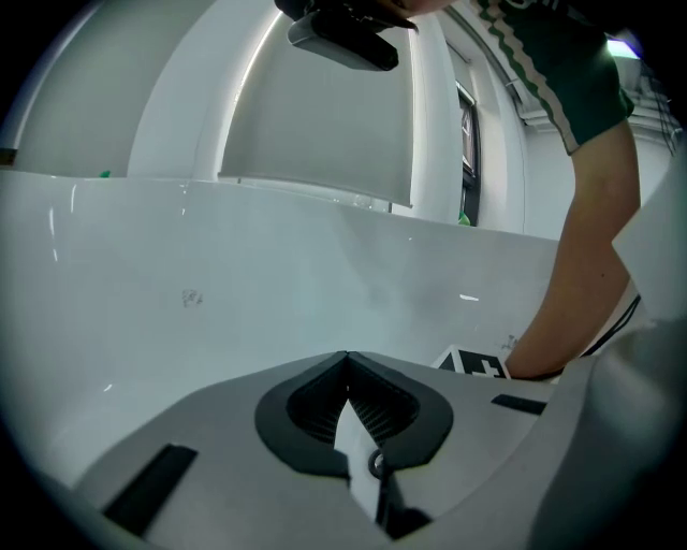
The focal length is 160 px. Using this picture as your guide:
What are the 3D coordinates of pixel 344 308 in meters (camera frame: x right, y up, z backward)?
(0.000, -0.065, -0.299)

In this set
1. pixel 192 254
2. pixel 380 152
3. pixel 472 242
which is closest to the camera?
pixel 192 254

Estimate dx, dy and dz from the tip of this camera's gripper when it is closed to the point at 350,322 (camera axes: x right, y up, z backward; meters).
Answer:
(0.005, -0.039, -0.192)

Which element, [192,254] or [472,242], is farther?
[472,242]

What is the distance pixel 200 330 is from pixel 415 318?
412mm

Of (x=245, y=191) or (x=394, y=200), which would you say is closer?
(x=245, y=191)

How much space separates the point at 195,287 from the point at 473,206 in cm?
160.4

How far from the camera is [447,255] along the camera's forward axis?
0.283m

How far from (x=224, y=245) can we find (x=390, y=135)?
73.7 cm

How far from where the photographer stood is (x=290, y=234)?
273 millimetres

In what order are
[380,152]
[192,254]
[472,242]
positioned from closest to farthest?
1. [192,254]
2. [472,242]
3. [380,152]

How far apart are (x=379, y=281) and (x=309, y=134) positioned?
1.765ft

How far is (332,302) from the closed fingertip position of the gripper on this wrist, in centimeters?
18.6

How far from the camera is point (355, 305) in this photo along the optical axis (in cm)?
30.4

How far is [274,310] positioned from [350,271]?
0.509 feet

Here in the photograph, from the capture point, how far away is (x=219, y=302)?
0.245 meters

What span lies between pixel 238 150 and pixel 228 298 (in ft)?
1.491

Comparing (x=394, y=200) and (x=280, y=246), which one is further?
(x=394, y=200)

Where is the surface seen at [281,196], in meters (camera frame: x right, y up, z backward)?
(-0.109, 0.138, -0.258)

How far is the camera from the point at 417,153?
60.7 centimetres

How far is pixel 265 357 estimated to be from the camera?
0.267 metres

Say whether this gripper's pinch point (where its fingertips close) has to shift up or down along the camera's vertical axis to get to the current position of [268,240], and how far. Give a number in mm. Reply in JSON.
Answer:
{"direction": "up", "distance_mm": 113}

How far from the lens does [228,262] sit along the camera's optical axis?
24.6 centimetres

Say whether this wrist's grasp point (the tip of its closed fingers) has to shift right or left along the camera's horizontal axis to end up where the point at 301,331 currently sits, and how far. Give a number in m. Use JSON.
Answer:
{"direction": "left", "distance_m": 0.085}

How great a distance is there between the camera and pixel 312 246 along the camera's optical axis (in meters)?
0.278

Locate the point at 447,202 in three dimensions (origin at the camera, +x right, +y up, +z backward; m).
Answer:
(0.400, 0.280, -0.538)

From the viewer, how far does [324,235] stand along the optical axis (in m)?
0.282
